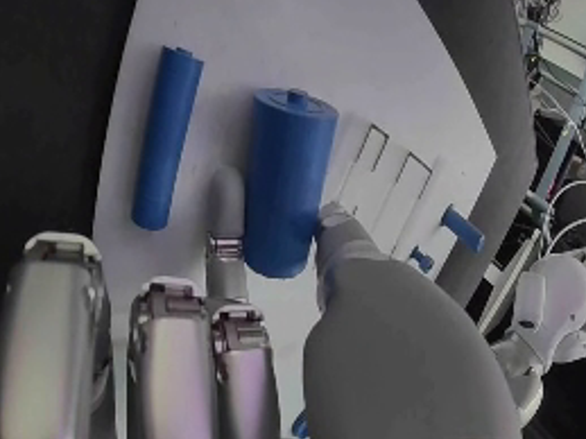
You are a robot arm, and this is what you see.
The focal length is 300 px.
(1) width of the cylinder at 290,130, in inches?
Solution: 1
